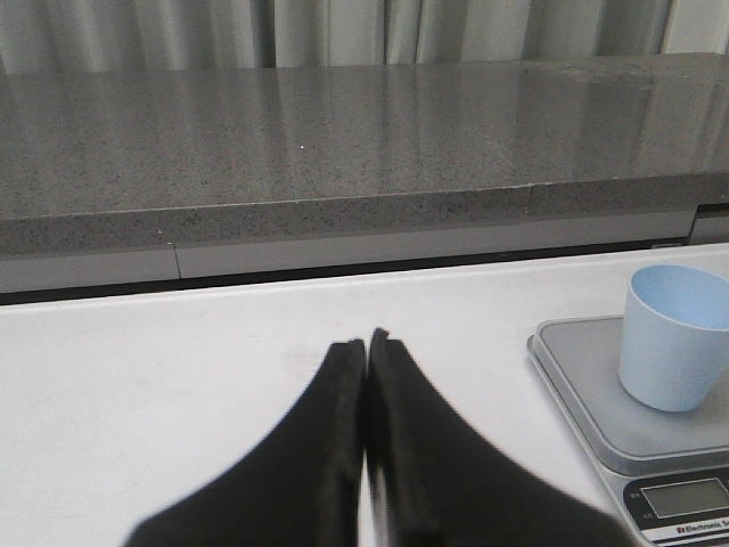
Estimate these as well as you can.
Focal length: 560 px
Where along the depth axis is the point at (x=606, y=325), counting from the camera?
0.474 m
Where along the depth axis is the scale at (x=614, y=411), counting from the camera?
0.392 m
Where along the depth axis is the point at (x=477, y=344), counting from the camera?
0.510 m
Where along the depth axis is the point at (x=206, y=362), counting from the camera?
0.490 m
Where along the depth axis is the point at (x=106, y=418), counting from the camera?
0.436 m
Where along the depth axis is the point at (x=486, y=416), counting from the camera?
0.436 m
